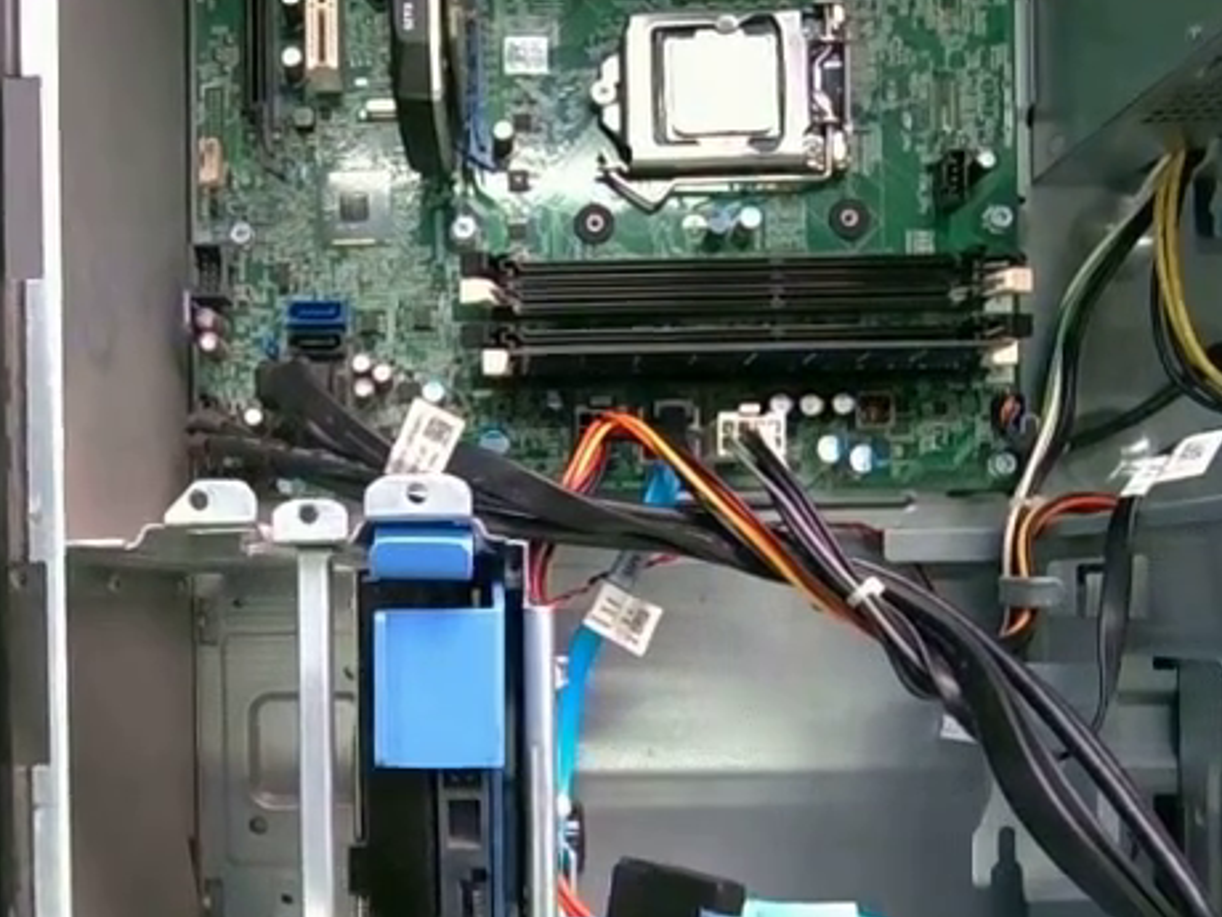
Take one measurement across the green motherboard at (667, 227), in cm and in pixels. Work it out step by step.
Physical size ≈ 24.2 cm
Opposite edges: (195, 227), (1016, 227)
Size in the image = 1016 − 195 = 821 px
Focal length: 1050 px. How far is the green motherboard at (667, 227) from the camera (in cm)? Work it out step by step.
Depth = focal length × physical size ÷ size in the image = 1050 × 24.2 ÷ 821 = 31.0 cm
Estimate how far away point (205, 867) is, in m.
0.324
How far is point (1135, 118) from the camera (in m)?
0.275
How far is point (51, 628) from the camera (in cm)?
16.4
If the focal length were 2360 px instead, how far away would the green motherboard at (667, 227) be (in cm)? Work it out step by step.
Depth = focal length × physical size ÷ size in the image = 2360 × 24.2 ÷ 821 = 69.6 cm
